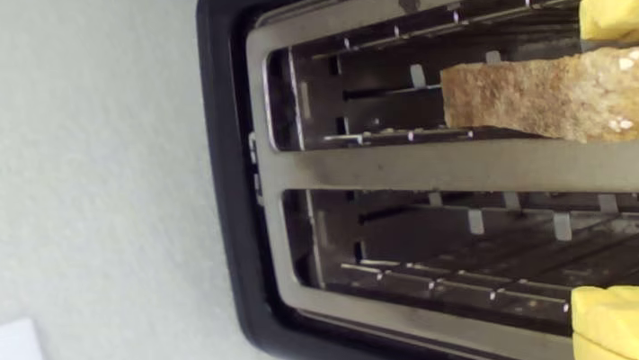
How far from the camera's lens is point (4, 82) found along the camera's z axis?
0.421m

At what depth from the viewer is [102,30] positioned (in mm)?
477

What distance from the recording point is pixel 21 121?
1.369 ft

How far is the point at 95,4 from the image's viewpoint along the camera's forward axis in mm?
479

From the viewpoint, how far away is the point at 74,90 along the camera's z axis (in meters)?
0.446

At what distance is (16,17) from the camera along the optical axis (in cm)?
44.1

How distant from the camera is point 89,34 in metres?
0.470

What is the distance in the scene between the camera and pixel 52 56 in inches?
17.62
